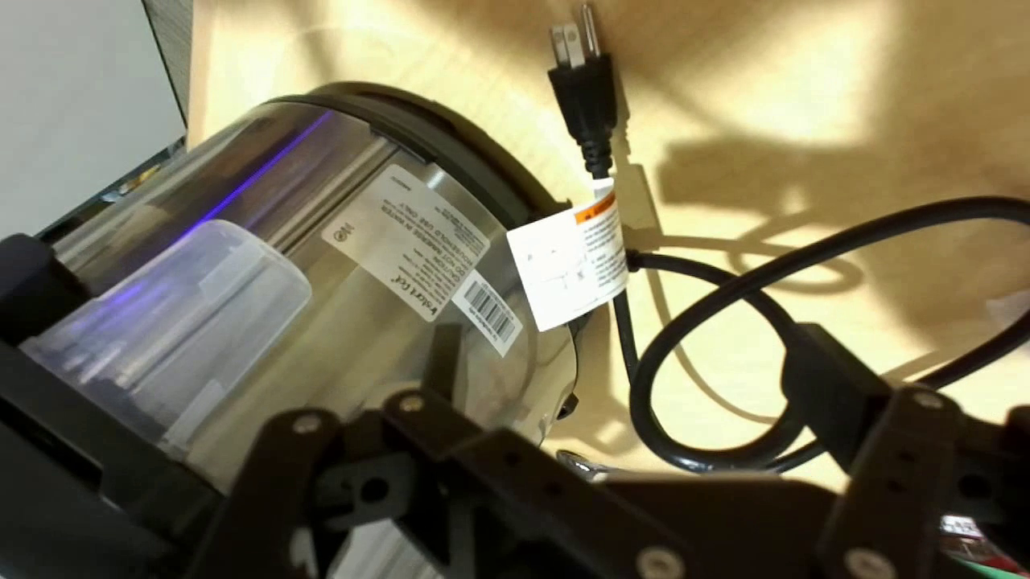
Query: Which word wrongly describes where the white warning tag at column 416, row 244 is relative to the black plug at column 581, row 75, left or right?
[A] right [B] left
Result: A
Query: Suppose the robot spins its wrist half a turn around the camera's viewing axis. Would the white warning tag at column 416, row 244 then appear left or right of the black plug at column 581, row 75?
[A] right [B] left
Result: A
